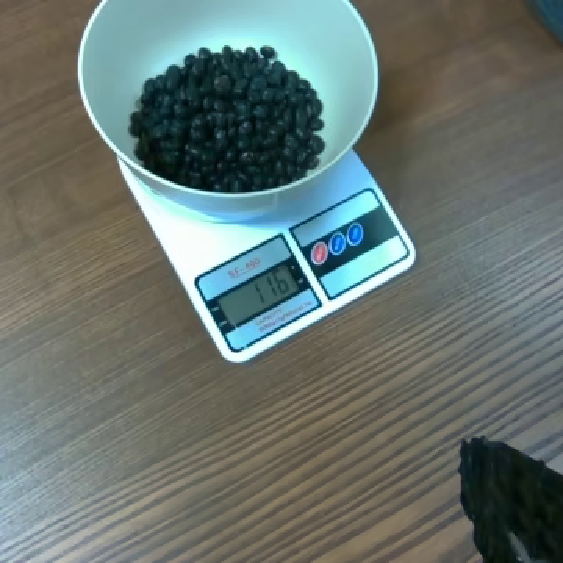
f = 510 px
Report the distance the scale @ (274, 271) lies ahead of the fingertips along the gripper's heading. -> 23.4 cm
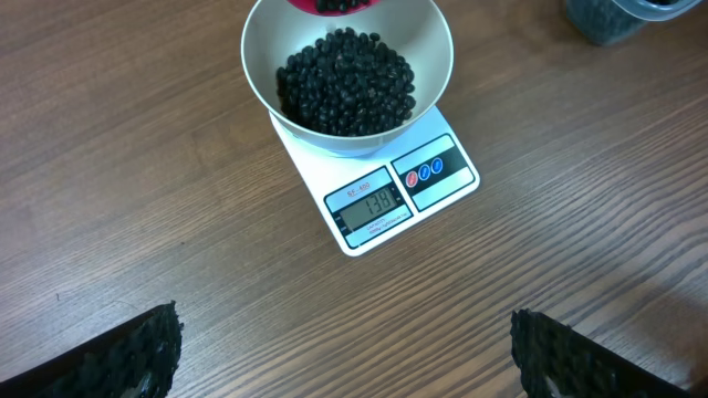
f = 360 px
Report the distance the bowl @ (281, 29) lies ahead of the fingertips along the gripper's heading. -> 28.1 cm
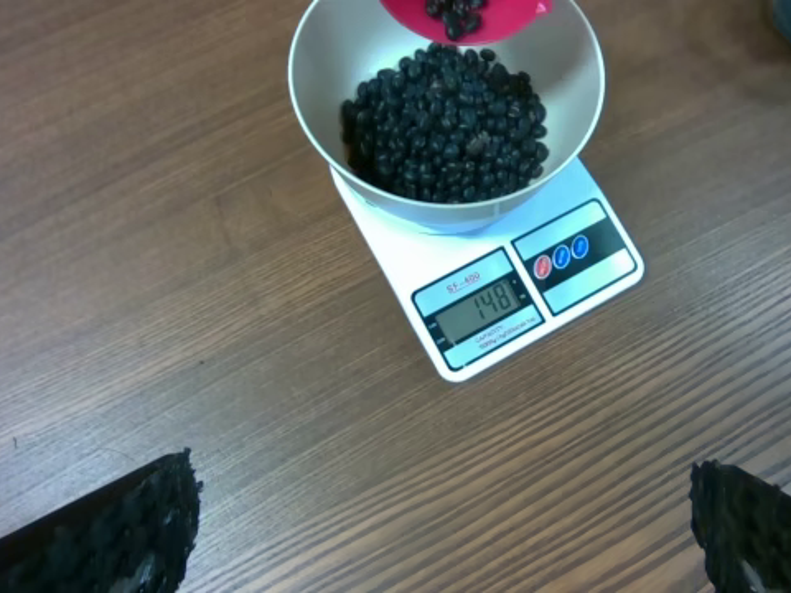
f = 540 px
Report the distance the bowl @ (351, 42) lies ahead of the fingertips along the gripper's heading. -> 28.4 cm
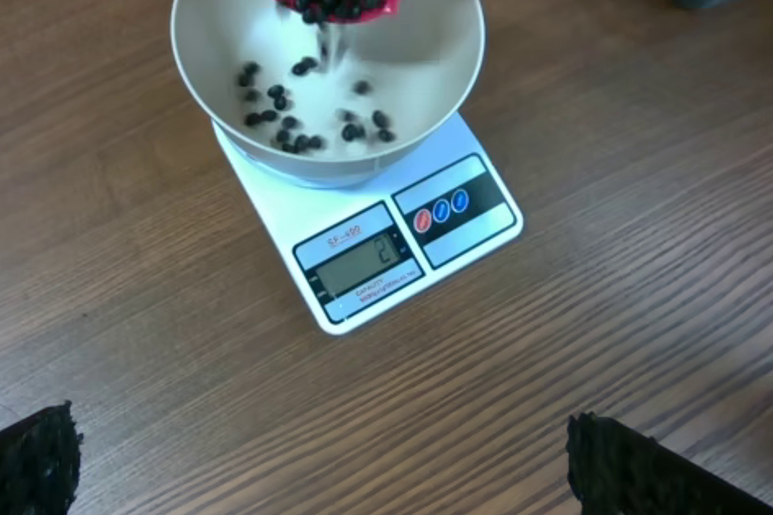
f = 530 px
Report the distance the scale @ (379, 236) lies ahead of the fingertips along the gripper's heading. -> 23.4 cm
